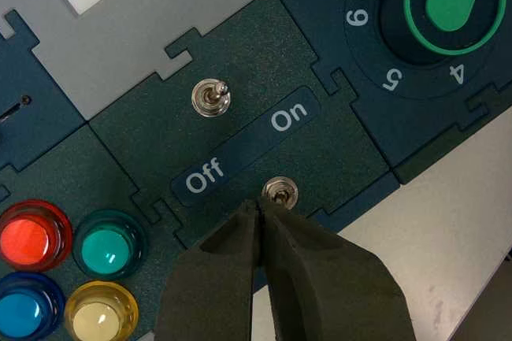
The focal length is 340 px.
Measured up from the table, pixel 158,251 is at 0.083 m.
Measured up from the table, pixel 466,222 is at 0.000 m.
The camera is 0.235 m above the table.
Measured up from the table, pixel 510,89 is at 0.085 m.
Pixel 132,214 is 0.083 m above the table.
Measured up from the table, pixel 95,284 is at 0.085 m.
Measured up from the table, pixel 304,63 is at 0.083 m.
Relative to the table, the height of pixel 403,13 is 0.102 m.
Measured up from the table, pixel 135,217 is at 0.083 m.
